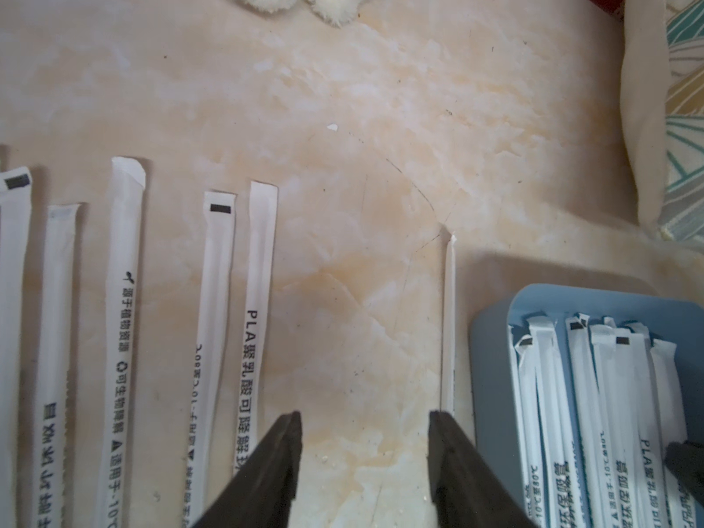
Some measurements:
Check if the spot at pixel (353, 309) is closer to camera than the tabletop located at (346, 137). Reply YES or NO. YES.
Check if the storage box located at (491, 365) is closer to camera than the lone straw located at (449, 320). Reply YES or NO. YES.
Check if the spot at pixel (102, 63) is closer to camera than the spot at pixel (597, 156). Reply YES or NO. YES.
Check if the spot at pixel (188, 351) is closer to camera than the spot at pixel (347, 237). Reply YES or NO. YES.
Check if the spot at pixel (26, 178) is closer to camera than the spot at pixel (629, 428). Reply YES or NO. YES.
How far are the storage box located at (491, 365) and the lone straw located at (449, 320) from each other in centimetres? 3.5
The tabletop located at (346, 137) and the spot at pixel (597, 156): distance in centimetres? 24.9
